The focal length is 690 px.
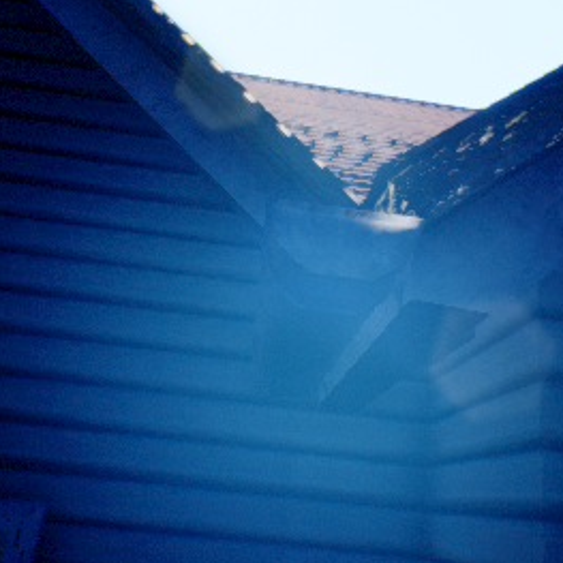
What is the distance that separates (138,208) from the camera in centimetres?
309

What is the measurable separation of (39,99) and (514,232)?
8.46ft

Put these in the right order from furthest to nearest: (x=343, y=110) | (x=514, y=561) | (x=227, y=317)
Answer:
(x=343, y=110) > (x=227, y=317) > (x=514, y=561)

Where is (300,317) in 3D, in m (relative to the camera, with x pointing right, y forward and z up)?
(0.04, 1.43, -0.07)

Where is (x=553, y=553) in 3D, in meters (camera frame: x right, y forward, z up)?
(0.65, 1.67, -0.64)

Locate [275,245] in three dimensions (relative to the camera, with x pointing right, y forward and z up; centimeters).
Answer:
(-1, 119, 7)

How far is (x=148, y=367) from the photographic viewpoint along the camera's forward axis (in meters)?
2.91

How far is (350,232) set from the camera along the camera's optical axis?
1156mm

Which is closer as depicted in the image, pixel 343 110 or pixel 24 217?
pixel 24 217

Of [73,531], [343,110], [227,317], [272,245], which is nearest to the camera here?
[272,245]

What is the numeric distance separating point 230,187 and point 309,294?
152cm

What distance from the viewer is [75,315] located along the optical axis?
2948 mm

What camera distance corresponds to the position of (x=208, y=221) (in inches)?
122

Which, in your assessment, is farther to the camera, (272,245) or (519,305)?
(519,305)

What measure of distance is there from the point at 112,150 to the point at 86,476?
4.55ft

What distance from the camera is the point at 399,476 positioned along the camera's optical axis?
2.82 meters

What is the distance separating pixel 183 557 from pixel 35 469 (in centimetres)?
65

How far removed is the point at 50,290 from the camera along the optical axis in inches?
117

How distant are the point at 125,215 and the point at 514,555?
206 centimetres

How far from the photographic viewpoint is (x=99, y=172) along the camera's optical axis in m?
3.13

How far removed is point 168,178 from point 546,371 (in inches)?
76.7

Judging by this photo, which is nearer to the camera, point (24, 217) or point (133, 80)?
point (133, 80)

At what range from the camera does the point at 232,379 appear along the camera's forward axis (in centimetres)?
291
